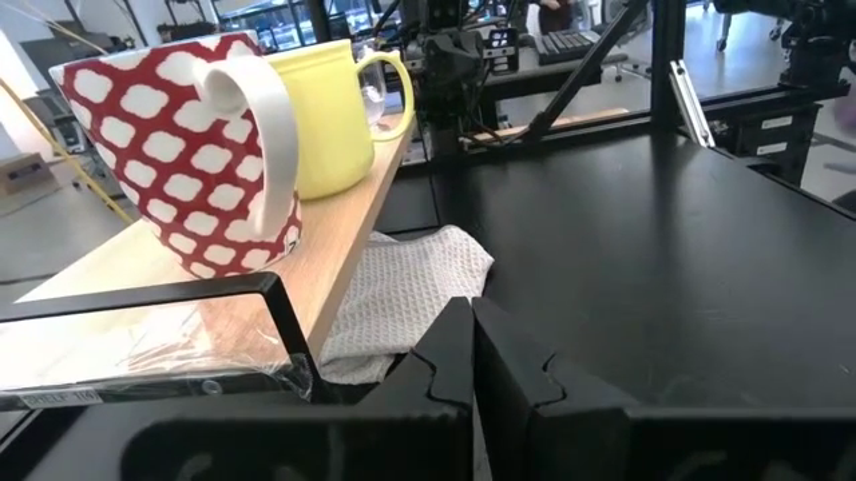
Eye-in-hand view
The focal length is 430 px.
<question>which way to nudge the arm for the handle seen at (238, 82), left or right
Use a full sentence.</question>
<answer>Relative to the end effector, the handle seen at (238, 82) falls on the left.</answer>
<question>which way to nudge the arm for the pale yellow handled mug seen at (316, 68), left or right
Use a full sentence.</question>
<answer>Relative to the end effector, the pale yellow handled mug seen at (316, 68) falls on the left.</answer>
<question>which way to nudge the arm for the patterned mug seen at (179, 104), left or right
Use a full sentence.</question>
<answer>Relative to the end effector, the patterned mug seen at (179, 104) falls on the left.</answer>
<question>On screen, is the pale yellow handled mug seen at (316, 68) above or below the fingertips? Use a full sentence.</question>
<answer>In the frame, the pale yellow handled mug seen at (316, 68) is above the fingertips.</answer>
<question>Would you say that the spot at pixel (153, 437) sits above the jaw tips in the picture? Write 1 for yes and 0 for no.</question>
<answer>0.</answer>
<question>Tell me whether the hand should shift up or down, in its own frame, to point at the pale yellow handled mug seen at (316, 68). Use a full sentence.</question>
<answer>In the end effector's frame, pointing straight at the pale yellow handled mug seen at (316, 68) requires the gripper to move up.</answer>
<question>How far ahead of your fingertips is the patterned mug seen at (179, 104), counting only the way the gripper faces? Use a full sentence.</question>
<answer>Along the gripper's pointing direction, the patterned mug seen at (179, 104) lies ahead of the fingertips by 77 mm.</answer>
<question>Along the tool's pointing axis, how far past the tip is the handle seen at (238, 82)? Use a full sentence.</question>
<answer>Counting only the direction the gripper points, the handle seen at (238, 82) is ahead of the jaw tips by 69 mm.</answer>
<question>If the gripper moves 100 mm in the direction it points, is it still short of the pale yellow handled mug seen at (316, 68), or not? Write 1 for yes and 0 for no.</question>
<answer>1</answer>
